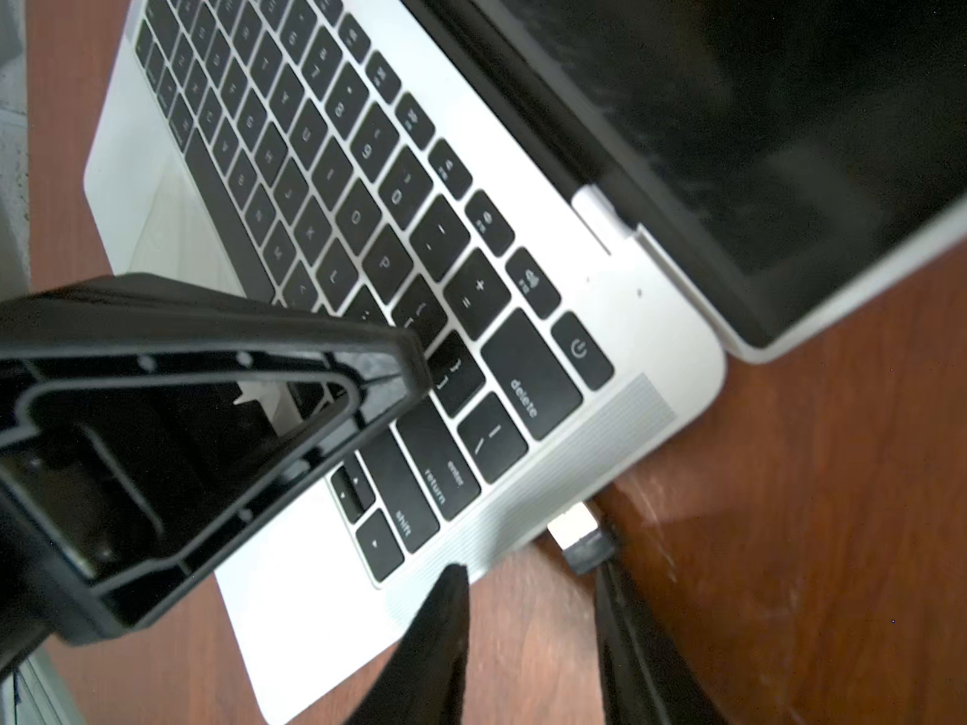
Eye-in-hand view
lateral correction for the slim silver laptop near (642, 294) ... right
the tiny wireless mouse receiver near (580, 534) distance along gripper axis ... 0.6 centimeters
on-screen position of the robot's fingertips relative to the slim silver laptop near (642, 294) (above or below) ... below
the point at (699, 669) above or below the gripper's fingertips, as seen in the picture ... below
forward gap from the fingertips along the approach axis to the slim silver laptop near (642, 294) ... 2.1 centimeters
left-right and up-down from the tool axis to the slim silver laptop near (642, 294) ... right by 2.0 centimeters, up by 6.1 centimeters
